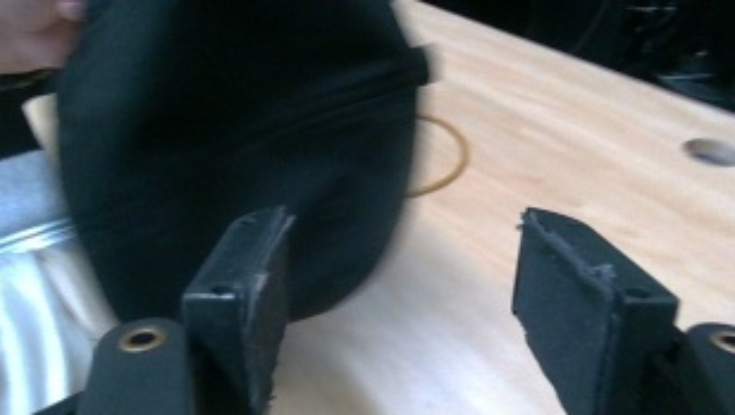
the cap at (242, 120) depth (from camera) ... 0.164 meters
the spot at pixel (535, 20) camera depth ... 1.736 meters
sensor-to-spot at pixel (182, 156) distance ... 0.162 meters
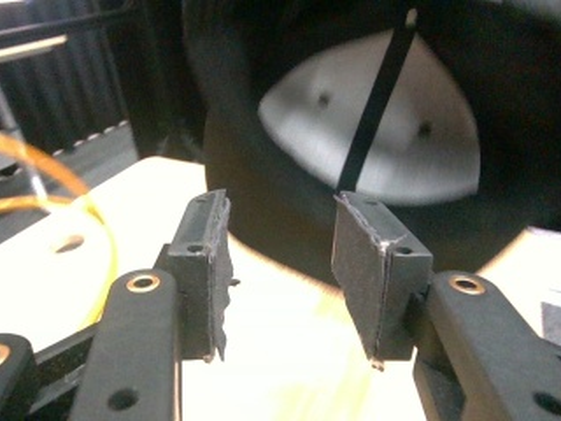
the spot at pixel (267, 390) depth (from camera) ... 0.302 meters
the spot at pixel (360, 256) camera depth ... 0.091 meters
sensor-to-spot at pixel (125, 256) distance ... 0.449 meters
